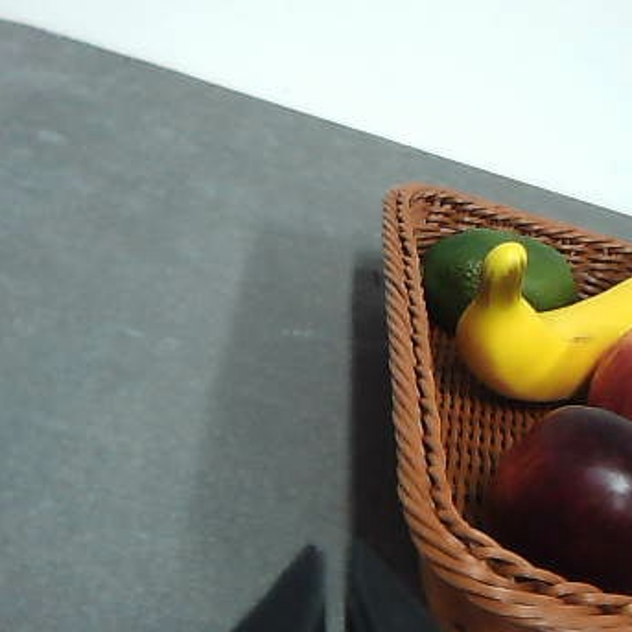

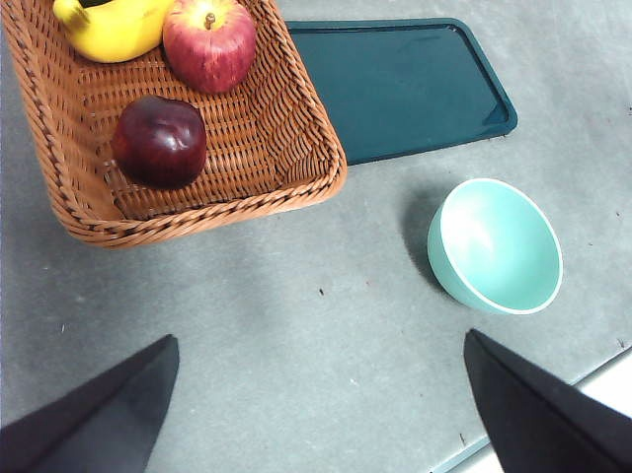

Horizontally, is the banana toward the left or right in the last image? left
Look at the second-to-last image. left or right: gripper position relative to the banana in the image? left
